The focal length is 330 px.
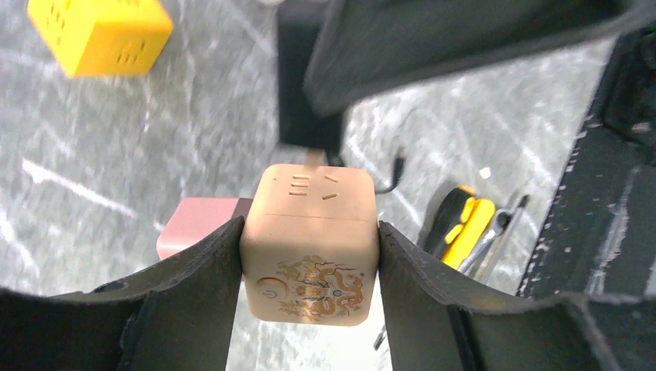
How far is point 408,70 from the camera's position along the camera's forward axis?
0.301 ft

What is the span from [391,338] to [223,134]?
0.228m

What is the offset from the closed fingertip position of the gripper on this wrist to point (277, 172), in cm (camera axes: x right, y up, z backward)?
(-1.8, 2.5, -1.0)

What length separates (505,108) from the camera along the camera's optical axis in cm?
32.1

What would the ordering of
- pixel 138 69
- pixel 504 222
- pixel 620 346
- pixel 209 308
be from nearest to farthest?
pixel 620 346, pixel 209 308, pixel 138 69, pixel 504 222

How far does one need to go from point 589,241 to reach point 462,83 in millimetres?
194

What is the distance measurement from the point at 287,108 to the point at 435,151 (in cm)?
22.5

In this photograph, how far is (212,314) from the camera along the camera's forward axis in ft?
0.336

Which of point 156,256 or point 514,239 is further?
point 514,239

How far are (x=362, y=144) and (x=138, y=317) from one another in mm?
256

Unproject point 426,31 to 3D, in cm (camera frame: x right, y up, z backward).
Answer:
(2.5, 4.0, -8.4)

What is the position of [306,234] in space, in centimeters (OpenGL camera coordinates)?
(-0.8, -1.8, -12.8)

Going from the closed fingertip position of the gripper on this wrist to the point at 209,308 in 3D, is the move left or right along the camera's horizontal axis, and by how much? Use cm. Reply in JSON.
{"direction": "left", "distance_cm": 2.9}

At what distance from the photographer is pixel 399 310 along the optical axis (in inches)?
4.05

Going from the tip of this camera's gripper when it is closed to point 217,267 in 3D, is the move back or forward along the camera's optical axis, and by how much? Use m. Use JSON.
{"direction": "back", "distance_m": 0.043}

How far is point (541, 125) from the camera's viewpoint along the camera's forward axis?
0.324 meters

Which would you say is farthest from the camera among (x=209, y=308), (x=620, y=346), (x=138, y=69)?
(x=138, y=69)

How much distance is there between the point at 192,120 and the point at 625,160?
16.33 inches

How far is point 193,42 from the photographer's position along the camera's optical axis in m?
0.292

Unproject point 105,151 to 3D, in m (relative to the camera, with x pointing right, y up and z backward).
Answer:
(-0.184, 0.030, -0.275)

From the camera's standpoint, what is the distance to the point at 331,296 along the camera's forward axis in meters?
0.135

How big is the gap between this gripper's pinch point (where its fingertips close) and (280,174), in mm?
30

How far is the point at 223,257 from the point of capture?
0.113 m

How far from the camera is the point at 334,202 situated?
0.143m

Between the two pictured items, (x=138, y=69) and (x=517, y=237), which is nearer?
(x=138, y=69)

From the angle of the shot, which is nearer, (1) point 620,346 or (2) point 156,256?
(1) point 620,346

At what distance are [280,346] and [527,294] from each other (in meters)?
0.228
